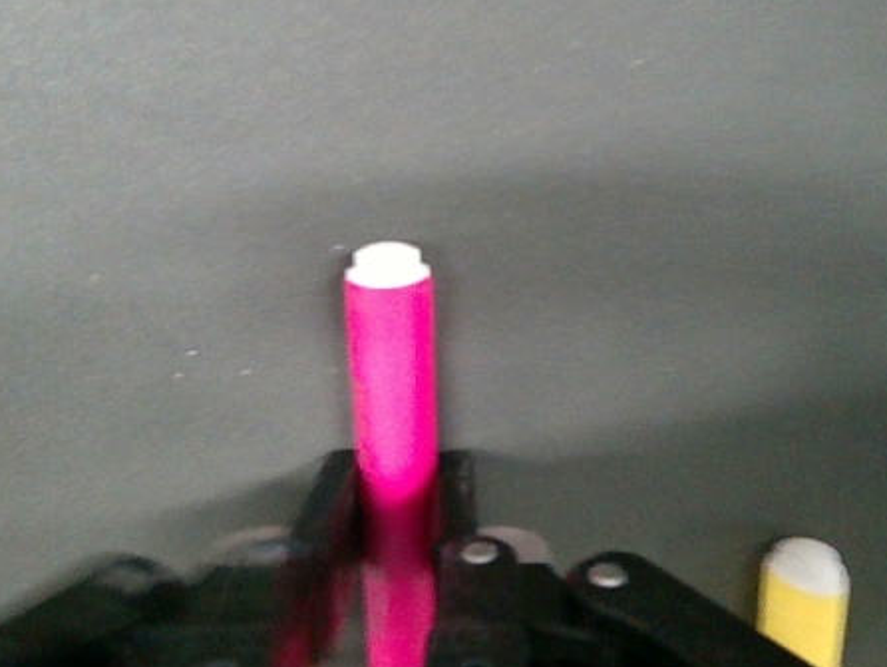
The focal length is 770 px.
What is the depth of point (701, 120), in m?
0.146
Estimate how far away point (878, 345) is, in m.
0.157
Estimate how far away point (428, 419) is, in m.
0.144
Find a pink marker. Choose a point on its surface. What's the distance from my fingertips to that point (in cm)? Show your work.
Where the fingertips would meet: pixel (397, 533), depth ≈ 16.4 cm
Pink marker: pixel (388, 293), depth ≈ 13.6 cm
Forward = object depth - fingertip depth = 13.6 - 16.4 = -2.8 cm
Right of the fingertips ≈ 0.0 cm
Down from the fingertips ≈ -5.3 cm
Straight-line distance = √(forward² + right² + down²) = √((-2.8)² + 0.0² + (-5.3)²) = 6.0 cm
